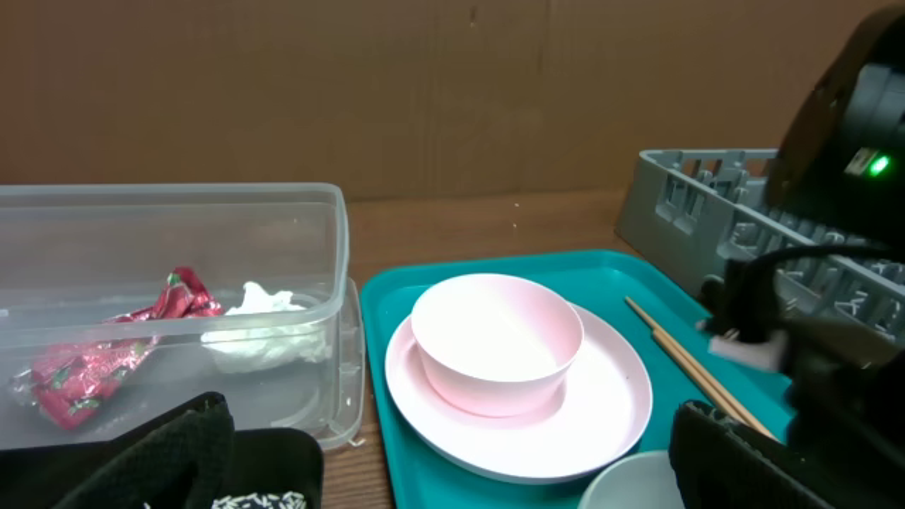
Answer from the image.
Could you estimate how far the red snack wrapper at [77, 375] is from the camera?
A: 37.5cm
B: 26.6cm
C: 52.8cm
B
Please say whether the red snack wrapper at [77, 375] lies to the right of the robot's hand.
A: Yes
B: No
B
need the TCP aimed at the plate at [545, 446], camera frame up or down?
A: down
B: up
A
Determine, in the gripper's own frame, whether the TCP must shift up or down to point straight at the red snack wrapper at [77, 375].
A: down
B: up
A
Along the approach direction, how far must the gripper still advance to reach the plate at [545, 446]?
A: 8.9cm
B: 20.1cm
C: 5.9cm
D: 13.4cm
D
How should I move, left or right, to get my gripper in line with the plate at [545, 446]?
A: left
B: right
B
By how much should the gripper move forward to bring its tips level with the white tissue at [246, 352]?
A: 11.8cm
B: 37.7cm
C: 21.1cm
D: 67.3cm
A
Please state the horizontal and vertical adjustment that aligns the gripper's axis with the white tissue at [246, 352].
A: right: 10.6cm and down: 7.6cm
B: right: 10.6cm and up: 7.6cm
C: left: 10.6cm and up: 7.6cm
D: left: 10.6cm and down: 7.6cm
D
